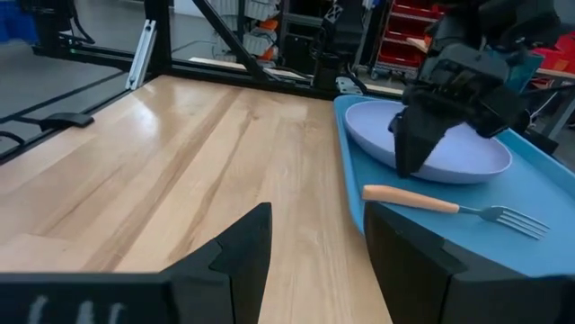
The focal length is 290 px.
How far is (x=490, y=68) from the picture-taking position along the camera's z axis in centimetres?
25.3

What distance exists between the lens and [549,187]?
0.414 m

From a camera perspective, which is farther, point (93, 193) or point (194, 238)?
point (93, 193)

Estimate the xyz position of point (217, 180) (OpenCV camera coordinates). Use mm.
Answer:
(-78, 18, 328)

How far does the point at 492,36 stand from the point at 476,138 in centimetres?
24.5

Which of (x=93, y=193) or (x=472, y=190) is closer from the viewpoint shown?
(x=93, y=193)

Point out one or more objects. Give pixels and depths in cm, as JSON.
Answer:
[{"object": "fork", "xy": [422, 202], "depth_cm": 32.1}]

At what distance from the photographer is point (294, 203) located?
313mm

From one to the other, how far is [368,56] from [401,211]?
3.578m

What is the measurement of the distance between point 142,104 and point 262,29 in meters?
2.265

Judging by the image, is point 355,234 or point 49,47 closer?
point 355,234

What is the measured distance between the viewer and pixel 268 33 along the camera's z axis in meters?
2.465

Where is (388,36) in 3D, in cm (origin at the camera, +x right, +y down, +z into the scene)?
(116.4, -147.4, 337.7)

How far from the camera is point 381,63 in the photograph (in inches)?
138.05

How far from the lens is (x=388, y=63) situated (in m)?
3.498

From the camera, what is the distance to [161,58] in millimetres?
583

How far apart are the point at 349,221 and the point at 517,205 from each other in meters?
0.235

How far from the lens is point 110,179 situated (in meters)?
0.304
